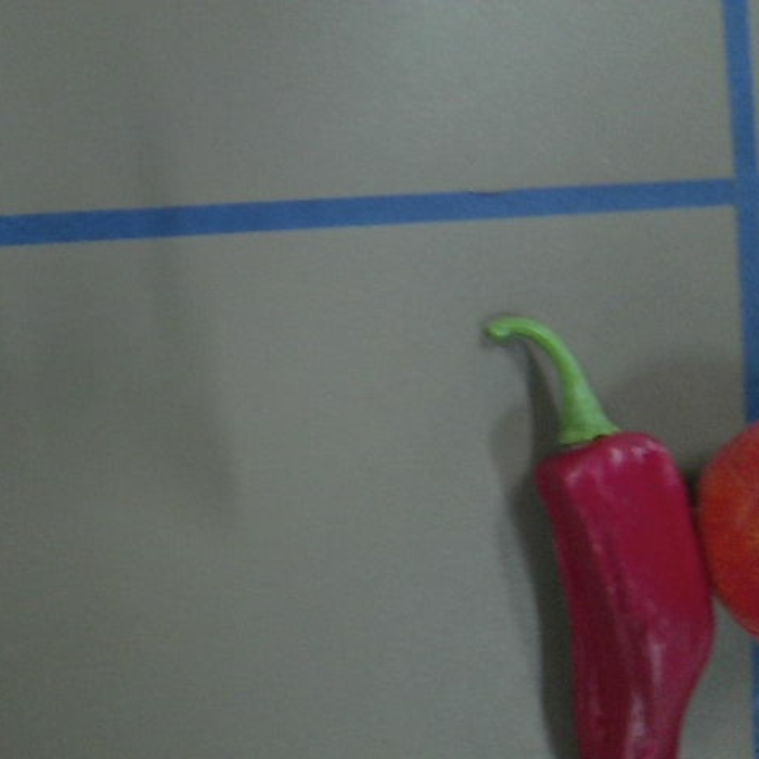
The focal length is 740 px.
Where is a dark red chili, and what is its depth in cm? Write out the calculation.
Position in the image: (613, 489)
Edges: (556, 547), (694, 517)
Apparent span = sqrt((694 - 556)**2 + (547 - 517)**2) = 141 px
Physical span ~ 4.4 cm
Depth = focal length * physical span / apparent span = 740 * 4.4 / 141 = 23.1 cm
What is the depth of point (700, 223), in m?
0.26
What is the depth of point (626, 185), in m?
0.26
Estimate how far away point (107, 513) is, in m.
0.24
